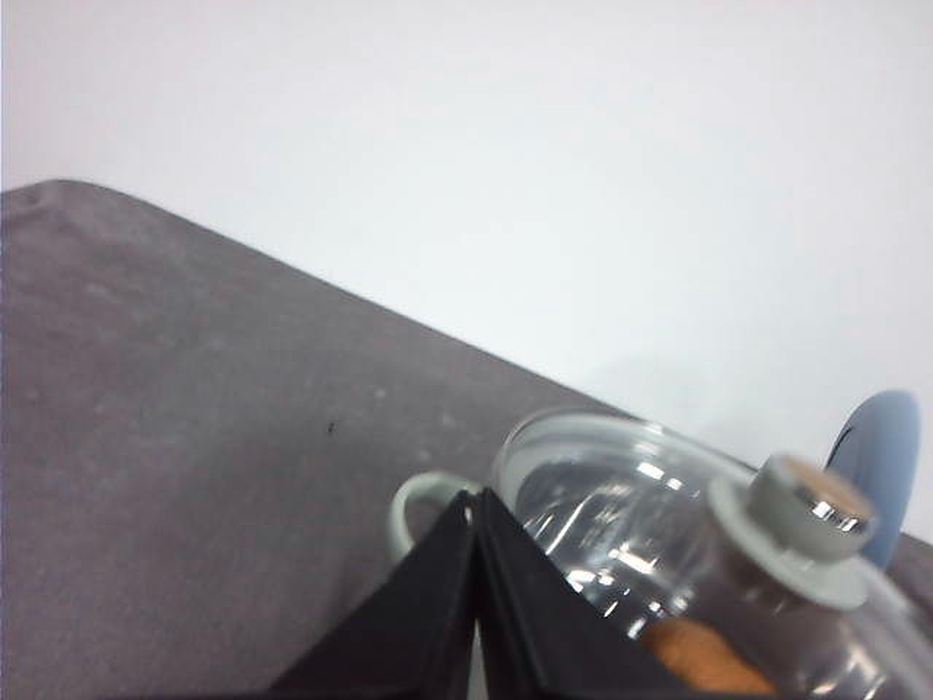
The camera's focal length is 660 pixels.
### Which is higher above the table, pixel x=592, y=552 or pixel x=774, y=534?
pixel x=774, y=534

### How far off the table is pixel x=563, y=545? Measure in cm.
8.0 centimeters

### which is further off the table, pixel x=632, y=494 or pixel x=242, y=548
pixel x=632, y=494

